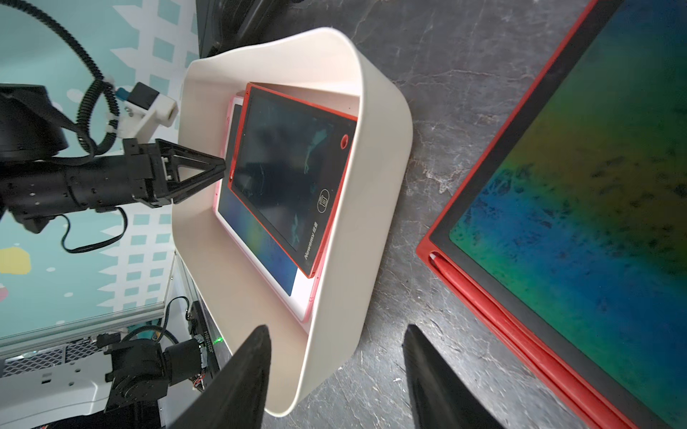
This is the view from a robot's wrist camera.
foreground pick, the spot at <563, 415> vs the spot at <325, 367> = the spot at <563, 415>
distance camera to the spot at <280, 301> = 295 mm
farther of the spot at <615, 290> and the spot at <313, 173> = the spot at <313, 173>
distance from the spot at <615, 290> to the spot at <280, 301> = 281 mm
